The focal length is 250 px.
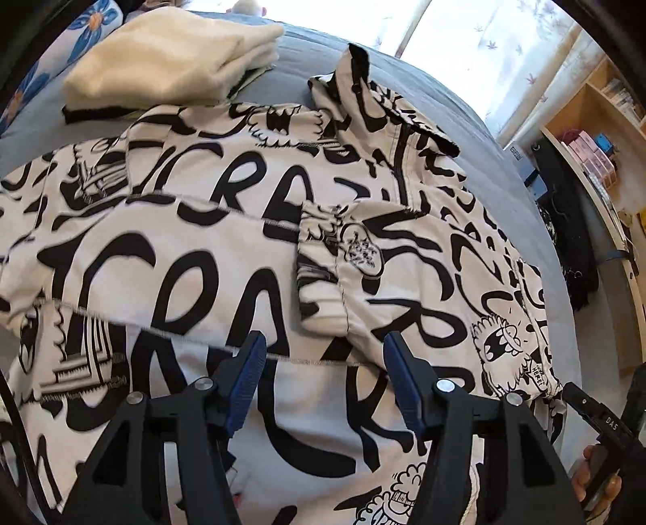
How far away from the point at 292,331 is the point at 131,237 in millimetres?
136

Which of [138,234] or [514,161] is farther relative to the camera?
[514,161]

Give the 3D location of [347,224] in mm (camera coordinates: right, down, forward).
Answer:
(23, -44, 219)

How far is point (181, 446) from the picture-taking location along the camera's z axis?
4.6cm

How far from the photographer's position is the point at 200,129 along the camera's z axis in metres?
0.217

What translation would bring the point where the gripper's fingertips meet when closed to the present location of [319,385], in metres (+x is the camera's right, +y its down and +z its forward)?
(-0.001, 0.038, 0.020)

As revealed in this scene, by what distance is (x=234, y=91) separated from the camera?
0.882 feet

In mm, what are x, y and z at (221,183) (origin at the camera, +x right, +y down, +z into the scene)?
(-87, -79, 196)

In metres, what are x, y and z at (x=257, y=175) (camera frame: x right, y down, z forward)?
(-0.060, -0.093, 0.216)

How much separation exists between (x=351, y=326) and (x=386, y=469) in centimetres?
10.4

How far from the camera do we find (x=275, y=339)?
6.19 inches

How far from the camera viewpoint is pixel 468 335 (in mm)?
200

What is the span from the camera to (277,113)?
0.254 m

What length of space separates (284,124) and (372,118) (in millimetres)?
118

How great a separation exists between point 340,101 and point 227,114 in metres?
0.144

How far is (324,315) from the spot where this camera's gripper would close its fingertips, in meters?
0.034

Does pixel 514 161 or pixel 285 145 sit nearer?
pixel 285 145

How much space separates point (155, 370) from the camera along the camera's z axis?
11.3 cm

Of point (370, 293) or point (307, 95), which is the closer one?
point (370, 293)

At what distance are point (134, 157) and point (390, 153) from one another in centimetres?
30.9

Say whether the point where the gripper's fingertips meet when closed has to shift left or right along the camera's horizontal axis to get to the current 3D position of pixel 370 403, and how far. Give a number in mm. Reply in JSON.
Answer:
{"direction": "right", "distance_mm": 36}

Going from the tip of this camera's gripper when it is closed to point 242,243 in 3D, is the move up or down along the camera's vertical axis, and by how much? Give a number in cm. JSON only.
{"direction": "up", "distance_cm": 5.7}

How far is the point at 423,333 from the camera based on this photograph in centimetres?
18.9

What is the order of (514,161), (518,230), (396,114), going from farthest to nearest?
(514,161) > (518,230) > (396,114)

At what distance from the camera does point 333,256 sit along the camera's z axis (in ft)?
0.637

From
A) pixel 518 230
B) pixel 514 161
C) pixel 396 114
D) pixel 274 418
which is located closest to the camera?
pixel 274 418

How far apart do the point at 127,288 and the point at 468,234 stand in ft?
1.282
